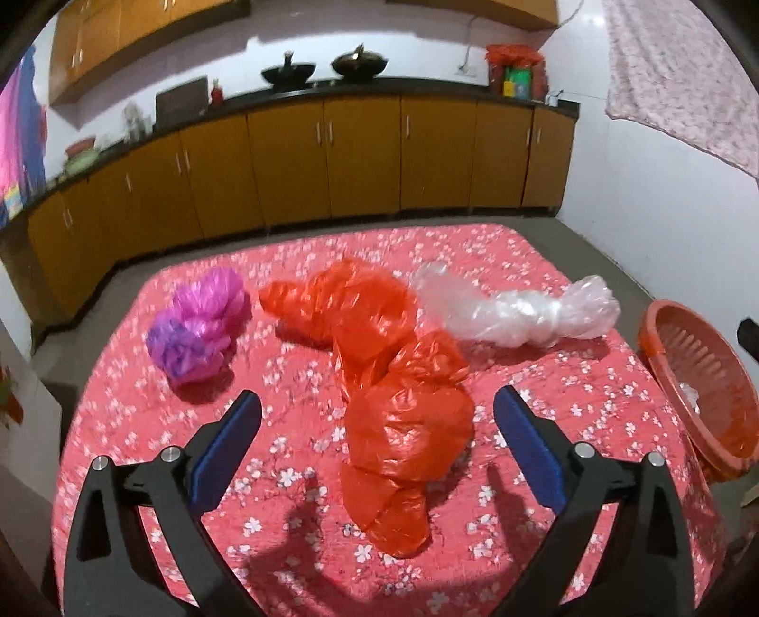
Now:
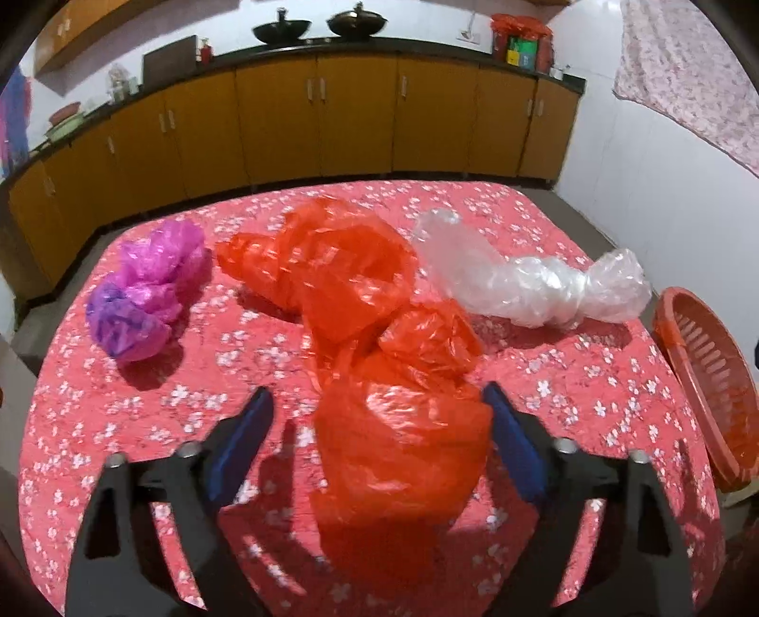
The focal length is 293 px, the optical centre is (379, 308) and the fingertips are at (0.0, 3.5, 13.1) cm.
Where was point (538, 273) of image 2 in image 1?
[514, 304]
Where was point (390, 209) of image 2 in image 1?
[397, 255]
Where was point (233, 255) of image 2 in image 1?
[275, 300]
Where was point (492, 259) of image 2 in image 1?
[476, 297]
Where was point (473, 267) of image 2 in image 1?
[460, 304]
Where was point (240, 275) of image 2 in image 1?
[279, 314]
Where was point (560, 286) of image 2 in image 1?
[533, 313]
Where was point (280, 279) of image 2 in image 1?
[314, 318]
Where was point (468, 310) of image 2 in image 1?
[458, 337]
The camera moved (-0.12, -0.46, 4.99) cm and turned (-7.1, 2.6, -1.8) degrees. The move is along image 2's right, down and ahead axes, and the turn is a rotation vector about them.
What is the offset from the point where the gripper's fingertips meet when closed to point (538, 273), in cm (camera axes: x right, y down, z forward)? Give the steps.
In image 1: (514, 304)
Lens distortion: too large to triangulate
Depth ≈ 14.9 cm
Right of the camera ≈ 9.1 cm
Down from the camera ≈ -2.0 cm
Offset = (right, down, depth) - fingertips = (9.1, -2.0, 14.9) - (0.0, 3.5, 13.1) = (9.1, -5.5, 1.8) cm
If I closed now, would that point be between the fingertips? no
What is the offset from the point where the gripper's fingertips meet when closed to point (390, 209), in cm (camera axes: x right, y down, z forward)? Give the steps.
In image 1: (397, 255)
Lens distortion: small
Without the rotation = (397, 255) rotated by (7.1, -2.6, 1.8) degrees = (386, 217)
Shift in y = 217 - 209 = 8 px, too small to triangulate
Depth ≈ 27.5 cm
Right of the camera ≈ 1.0 cm
Down from the camera ≈ -9.7 cm
Offset = (right, down, depth) - fingertips = (1.0, -9.7, 27.5) - (0.0, 3.5, 13.1) = (1.0, -13.2, 14.4) cm
If I closed now, would that point be between the fingertips? no
